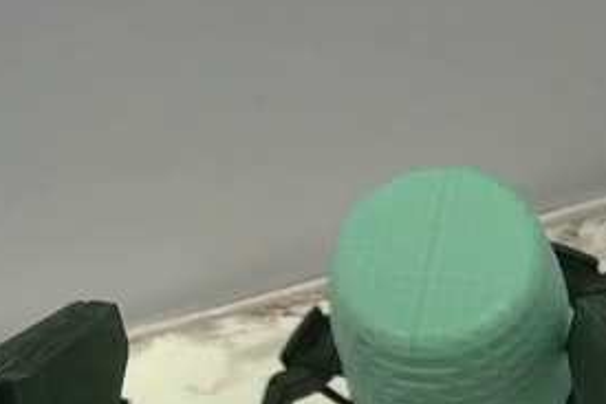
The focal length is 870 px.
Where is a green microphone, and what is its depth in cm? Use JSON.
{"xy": [450, 305], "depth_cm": 13.3}
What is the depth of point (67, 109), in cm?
39.6
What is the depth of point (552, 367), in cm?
14.8
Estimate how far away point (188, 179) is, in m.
0.458
